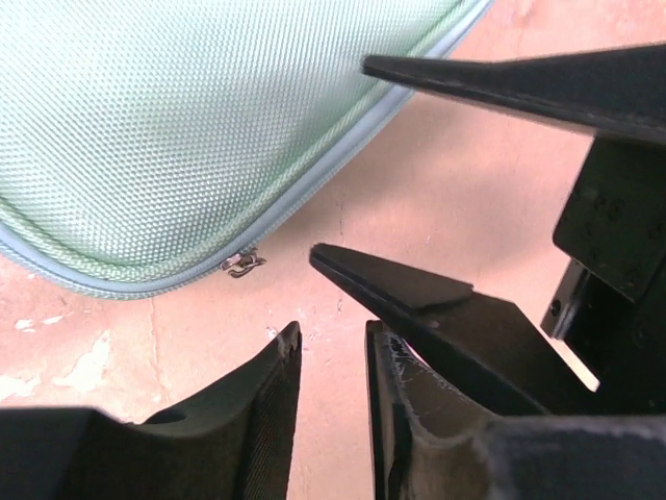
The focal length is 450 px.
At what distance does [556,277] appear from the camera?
317 mm

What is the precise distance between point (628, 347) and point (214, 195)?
4.82 inches

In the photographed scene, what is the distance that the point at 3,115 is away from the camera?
119mm

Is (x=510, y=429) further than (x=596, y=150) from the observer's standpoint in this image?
No

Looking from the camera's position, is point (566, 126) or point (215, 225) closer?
point (566, 126)

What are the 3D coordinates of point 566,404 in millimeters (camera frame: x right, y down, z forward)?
(55, 36, 100)

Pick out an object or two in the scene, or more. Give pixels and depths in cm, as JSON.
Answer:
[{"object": "table", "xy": [417, 198], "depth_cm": 26.9}]

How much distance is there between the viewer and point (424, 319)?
0.396ft

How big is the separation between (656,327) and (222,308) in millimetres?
190

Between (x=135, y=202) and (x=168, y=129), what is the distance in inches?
0.90

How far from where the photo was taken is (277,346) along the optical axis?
0.400 ft

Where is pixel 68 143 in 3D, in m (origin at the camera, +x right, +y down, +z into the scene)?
(-0.071, -0.029, 0.125)

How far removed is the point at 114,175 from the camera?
130mm

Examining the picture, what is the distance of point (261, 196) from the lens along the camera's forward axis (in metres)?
0.145

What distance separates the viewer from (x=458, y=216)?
281 millimetres

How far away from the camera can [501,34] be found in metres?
0.280

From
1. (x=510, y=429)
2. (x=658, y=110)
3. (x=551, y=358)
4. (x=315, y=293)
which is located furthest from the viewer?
(x=315, y=293)

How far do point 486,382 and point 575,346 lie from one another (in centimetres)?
5.8
